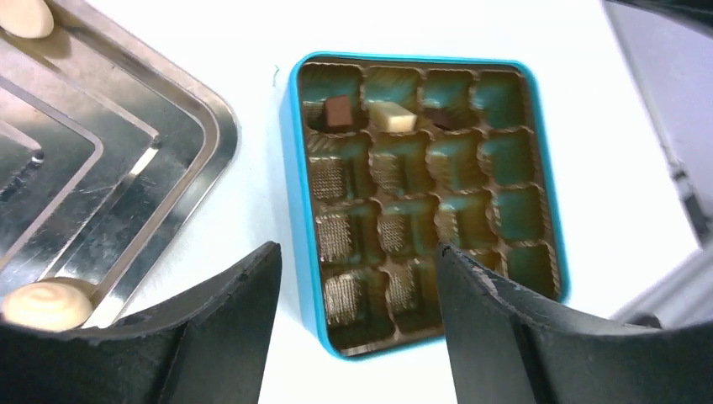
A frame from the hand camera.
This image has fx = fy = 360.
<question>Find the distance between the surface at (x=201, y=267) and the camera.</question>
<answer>23.3 cm</answer>
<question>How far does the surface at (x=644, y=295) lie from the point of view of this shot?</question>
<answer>36.3 cm</answer>
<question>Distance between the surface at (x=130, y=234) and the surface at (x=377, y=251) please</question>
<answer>15.3 cm</answer>
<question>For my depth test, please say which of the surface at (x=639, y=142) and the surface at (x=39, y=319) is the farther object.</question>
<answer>the surface at (x=639, y=142)</answer>
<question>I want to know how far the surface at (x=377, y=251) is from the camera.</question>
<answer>23.1 cm</answer>
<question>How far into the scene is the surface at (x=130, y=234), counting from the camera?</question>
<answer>22.1 cm</answer>
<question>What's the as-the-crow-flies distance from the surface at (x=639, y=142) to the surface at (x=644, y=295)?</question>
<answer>16.0 cm</answer>
